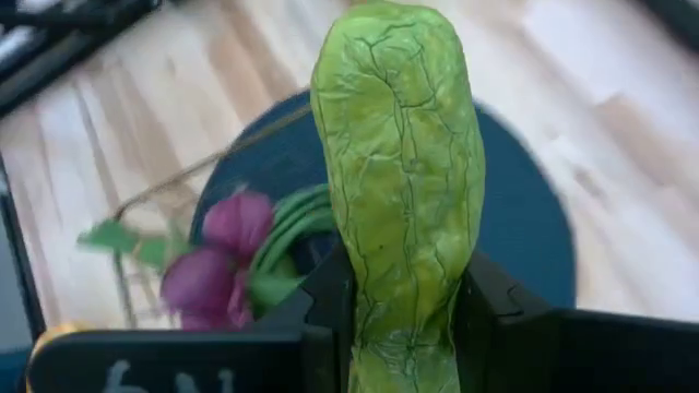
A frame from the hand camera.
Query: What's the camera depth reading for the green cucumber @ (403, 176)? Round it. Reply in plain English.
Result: Roughly 8 cm from the viewpoint.
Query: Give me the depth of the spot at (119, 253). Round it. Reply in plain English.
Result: It's about 42 cm away.
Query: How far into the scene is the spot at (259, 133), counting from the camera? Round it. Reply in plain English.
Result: Roughly 41 cm.
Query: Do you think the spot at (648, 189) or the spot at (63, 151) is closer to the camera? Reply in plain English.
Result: The spot at (648, 189), it seems.
